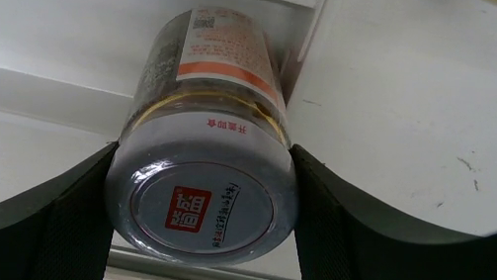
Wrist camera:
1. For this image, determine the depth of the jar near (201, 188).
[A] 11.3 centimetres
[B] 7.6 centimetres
[A] 11.3 centimetres
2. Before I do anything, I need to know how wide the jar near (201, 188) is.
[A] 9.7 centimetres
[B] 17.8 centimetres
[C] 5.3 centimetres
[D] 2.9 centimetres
[C] 5.3 centimetres
